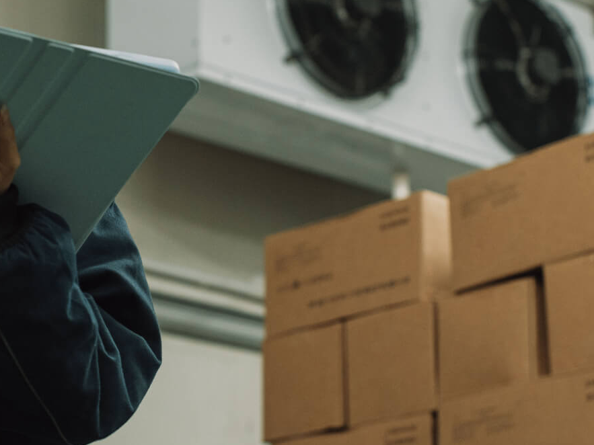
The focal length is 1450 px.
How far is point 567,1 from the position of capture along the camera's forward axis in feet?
12.0

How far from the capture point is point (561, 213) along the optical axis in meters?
2.38

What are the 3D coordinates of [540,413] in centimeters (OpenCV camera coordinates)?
(38, 30, 231)

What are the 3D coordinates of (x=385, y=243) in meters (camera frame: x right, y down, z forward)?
(0.16, 0.04, 2.70)

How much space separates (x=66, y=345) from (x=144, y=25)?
2.10 meters

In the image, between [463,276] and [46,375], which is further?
[463,276]

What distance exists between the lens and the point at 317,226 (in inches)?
112

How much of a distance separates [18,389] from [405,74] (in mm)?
2338

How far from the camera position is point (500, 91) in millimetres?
3359

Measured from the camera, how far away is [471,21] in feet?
11.0

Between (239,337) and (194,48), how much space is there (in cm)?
88

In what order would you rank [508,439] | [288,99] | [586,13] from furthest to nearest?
[586,13], [288,99], [508,439]

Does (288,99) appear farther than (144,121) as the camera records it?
Yes

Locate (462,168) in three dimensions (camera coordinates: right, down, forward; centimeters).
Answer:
(38, -12, 335)

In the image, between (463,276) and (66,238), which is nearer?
(66,238)

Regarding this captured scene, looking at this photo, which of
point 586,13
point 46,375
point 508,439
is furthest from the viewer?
point 586,13

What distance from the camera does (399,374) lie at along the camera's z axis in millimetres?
2567

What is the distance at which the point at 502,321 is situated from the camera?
95.2 inches

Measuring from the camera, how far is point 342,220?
110 inches

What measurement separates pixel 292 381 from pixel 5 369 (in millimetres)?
1858

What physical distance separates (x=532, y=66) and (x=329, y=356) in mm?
1071

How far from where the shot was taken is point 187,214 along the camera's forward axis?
11.2 ft

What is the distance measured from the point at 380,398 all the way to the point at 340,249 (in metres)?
0.33
